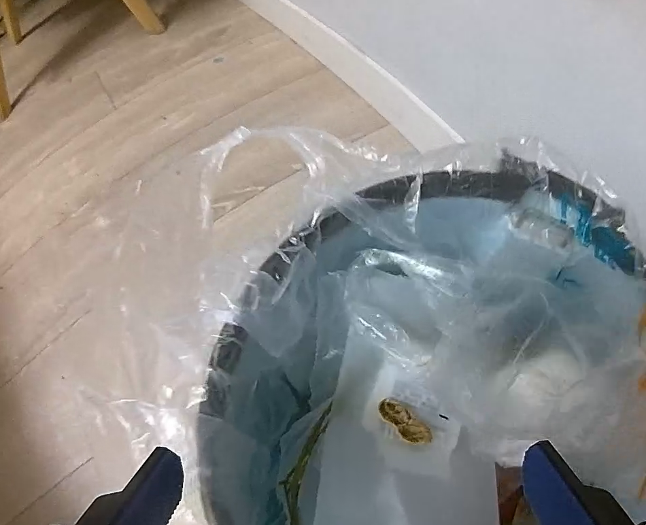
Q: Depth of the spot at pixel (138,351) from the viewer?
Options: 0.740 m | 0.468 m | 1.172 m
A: 0.468 m
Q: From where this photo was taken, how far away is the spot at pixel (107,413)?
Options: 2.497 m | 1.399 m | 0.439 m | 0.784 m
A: 0.439 m
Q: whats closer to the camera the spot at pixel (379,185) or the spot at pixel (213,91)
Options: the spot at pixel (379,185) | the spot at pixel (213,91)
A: the spot at pixel (379,185)
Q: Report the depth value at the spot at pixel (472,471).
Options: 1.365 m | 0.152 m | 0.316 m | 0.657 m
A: 0.152 m
